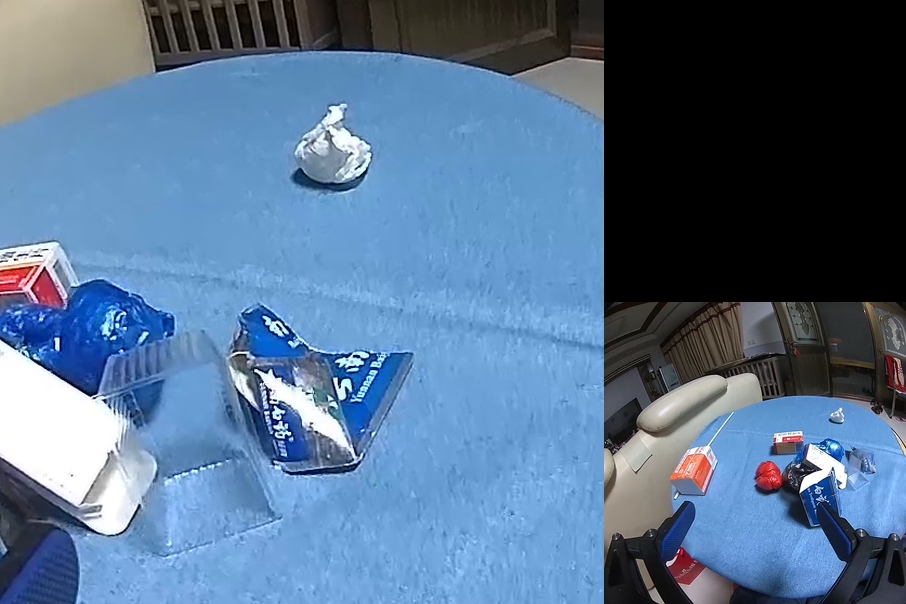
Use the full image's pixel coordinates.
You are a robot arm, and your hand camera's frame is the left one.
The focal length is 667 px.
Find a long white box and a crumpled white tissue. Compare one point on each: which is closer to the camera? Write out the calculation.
Long white box: at (24, 420), depth ≈ 26.0 cm
Crumpled white tissue: at (331, 151), depth ≈ 45.5 cm
Comparison: 26.0 < 45.5
Closer to the camera: long white box
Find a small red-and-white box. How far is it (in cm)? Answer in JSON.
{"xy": [6, 274], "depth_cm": 36.4}
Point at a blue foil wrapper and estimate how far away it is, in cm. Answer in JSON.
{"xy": [317, 391], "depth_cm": 29.5}
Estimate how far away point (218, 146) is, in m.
0.568
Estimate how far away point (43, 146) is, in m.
0.656
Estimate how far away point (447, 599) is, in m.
0.233
